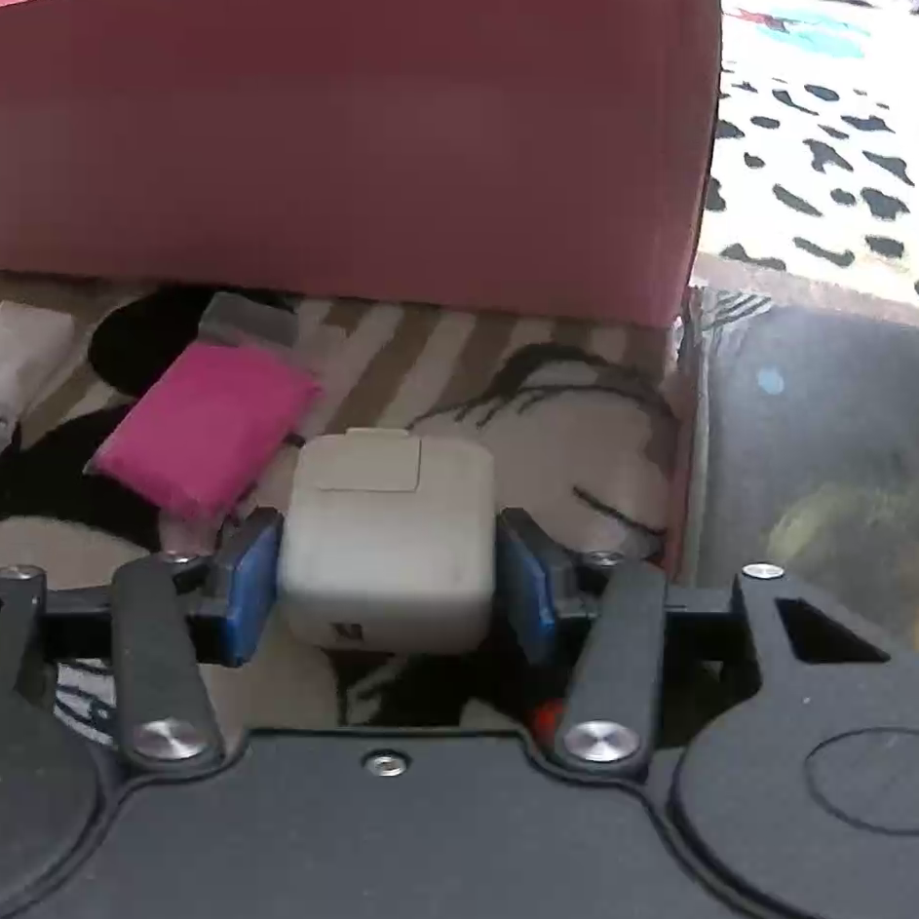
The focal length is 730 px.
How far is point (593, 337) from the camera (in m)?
0.216
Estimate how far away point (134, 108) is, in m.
0.206
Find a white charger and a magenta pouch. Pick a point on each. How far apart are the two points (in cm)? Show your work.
White charger: at (391, 520), depth ~ 12.1 cm
Magenta pouch: at (217, 414), depth ~ 18.9 cm
Gap in the image plane ~ 4.7 cm
Depth gap = 18.9 - 12.1 = 6.8 cm
Straight-line distance = sqrt(gap in the image plane**2 + depth gap**2) = sqrt(4.7**2 + 6.8**2) = 8.3 cm
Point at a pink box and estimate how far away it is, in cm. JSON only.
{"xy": [461, 106], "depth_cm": 18.3}
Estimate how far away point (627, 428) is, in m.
0.189
